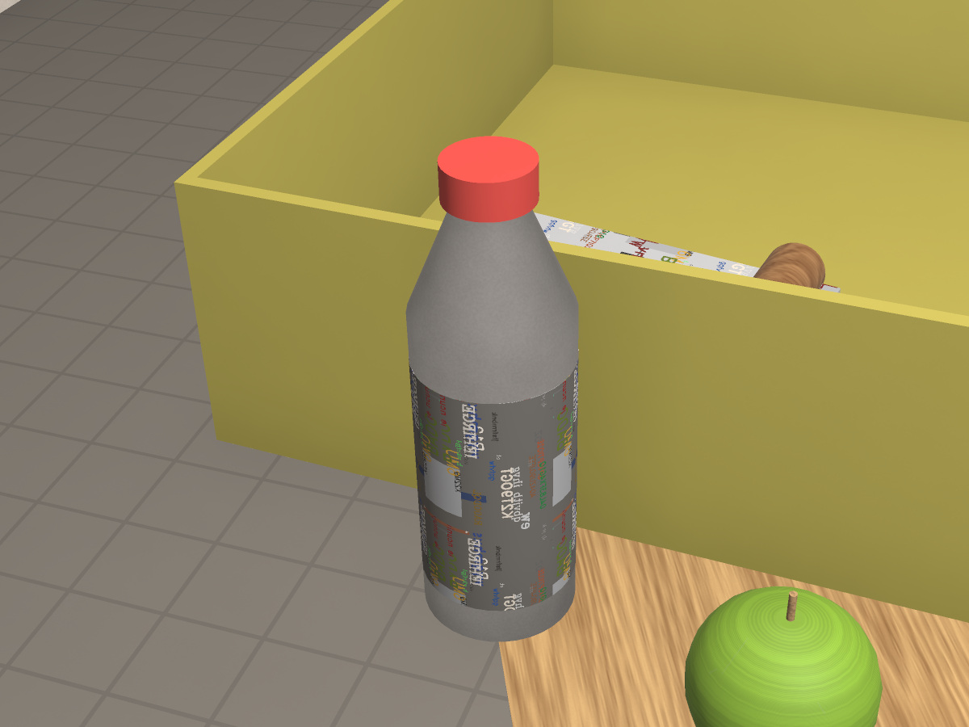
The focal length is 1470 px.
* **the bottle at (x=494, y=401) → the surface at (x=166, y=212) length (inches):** 14.6
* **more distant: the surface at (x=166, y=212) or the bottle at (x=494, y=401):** surface at (x=166, y=212)
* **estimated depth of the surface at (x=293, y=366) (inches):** 22.4
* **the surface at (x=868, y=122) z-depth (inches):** 32.6
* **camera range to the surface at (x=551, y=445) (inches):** 18.5
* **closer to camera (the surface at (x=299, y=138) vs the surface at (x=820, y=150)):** surface at (x=299, y=138)
